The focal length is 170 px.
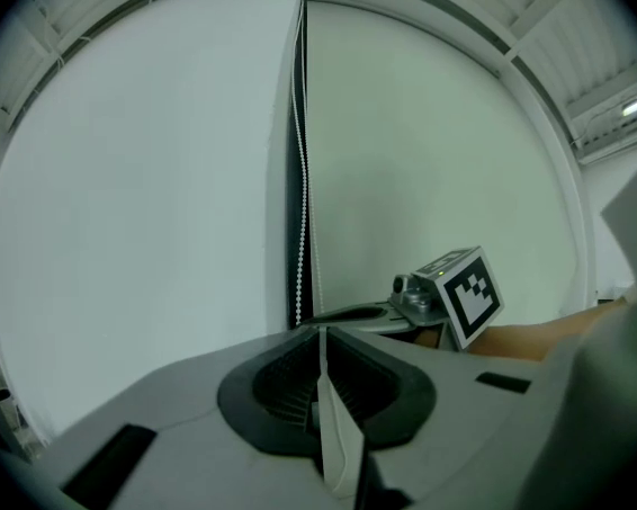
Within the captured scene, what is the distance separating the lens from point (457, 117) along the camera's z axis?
0.308 meters

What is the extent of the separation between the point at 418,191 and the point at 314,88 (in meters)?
0.329

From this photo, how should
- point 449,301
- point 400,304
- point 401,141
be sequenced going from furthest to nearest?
point 401,141 → point 400,304 → point 449,301

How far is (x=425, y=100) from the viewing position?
0.988 ft

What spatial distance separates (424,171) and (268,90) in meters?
0.317

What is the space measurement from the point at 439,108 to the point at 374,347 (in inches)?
22.96

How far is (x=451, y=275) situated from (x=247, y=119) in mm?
211

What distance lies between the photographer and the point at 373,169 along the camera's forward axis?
28.2 centimetres

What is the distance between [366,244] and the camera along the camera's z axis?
0.910 feet

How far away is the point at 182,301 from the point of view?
0.321 feet

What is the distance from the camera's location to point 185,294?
0.098 metres

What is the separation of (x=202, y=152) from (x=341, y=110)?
0.323 meters

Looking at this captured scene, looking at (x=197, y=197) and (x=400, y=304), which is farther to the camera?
(x=400, y=304)

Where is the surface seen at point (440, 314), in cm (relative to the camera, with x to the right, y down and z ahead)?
(9.7, 4.9, 11.4)

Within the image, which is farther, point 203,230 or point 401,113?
point 401,113

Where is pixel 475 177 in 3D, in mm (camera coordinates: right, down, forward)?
(383, -184, 295)

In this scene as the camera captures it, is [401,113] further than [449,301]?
Yes

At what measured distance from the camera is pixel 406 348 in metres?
0.071

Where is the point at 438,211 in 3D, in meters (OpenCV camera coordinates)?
(0.236, -0.084, 0.283)

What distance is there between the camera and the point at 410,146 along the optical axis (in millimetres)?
287

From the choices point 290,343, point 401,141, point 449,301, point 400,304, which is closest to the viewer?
point 290,343

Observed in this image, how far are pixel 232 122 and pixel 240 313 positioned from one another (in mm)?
148

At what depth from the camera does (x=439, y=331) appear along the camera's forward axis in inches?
4.36
